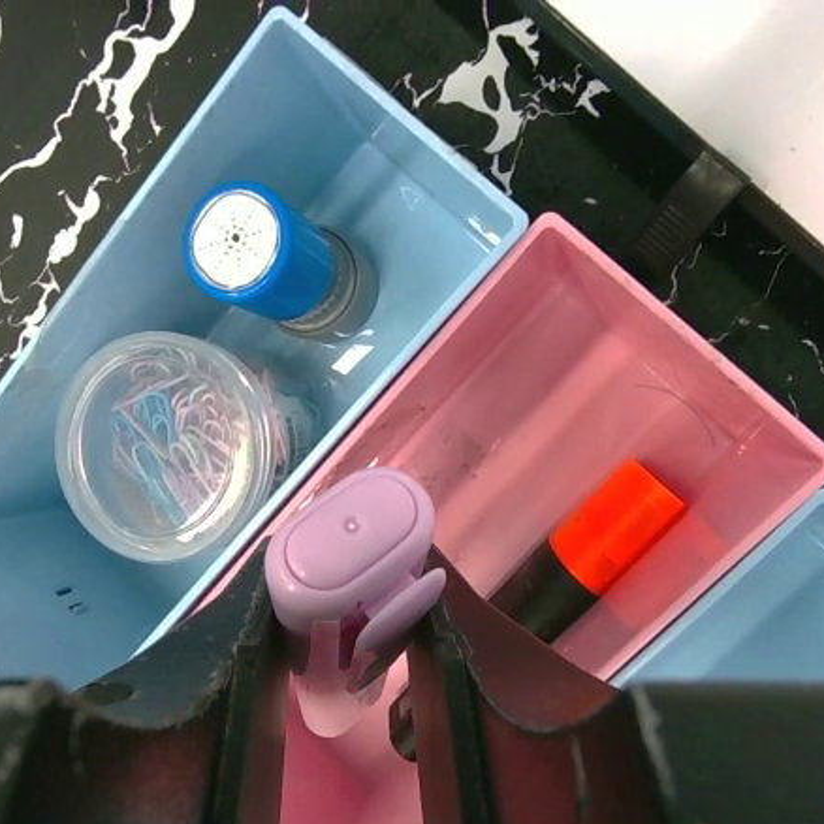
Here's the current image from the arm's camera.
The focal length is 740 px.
(1) How far ahead along the tool axis is the pink bin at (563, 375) from the TCP, in inches? A rough figure will do.
Solution: Still 3 in.
(2) Let me know the depth of the blue-capped bottle. [inches] A rough figure will do.
Solution: Roughly 6 in.
(3) quick check: the pink bin left or right of the tool tip
Solution: The answer is right.
(4) Align with the blue-capped bottle: left or right?
Solution: For the blue-capped bottle, it's left.
